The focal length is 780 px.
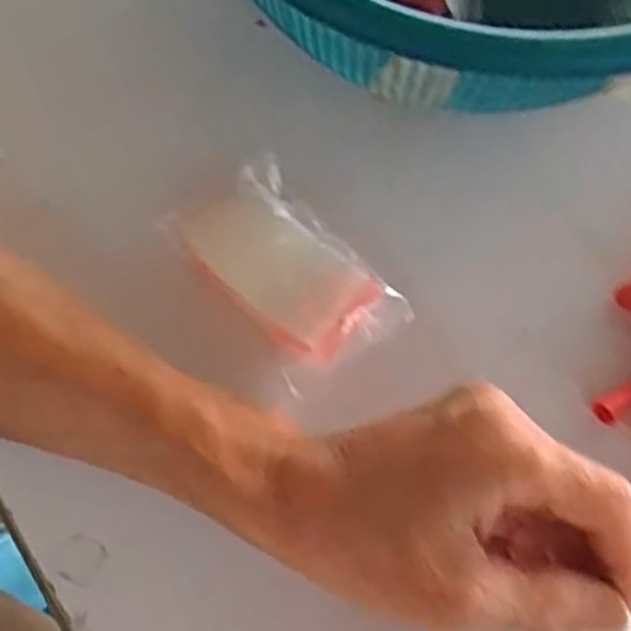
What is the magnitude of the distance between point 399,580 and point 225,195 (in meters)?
0.19

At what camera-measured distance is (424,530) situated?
0.25 metres

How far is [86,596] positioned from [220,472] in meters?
0.09

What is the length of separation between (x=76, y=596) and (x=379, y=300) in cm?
17.2

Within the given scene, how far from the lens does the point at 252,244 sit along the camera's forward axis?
1.134 ft

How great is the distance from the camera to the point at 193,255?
346mm

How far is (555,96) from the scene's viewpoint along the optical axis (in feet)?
1.12

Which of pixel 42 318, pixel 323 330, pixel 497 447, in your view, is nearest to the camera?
pixel 497 447

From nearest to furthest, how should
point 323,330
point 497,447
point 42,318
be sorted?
point 497,447
point 42,318
point 323,330

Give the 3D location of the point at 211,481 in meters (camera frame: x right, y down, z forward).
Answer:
(-0.036, 0.057, 0.264)

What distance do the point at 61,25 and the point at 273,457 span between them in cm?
64.2

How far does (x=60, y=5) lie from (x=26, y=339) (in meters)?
0.57

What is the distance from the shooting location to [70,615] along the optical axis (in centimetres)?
30.4

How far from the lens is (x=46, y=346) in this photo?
274mm

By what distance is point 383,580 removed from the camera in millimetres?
250

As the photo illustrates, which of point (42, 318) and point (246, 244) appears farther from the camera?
point (246, 244)

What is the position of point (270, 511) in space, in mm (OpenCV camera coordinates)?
(-15, 66, 261)

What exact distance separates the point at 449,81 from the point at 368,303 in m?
0.10

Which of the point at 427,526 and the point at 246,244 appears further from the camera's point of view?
the point at 246,244

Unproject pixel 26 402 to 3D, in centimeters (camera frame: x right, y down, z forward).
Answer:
(-10.6, 3.2, 28.0)

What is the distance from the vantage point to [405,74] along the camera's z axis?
32.2 centimetres

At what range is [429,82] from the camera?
0.33m

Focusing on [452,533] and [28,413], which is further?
[28,413]
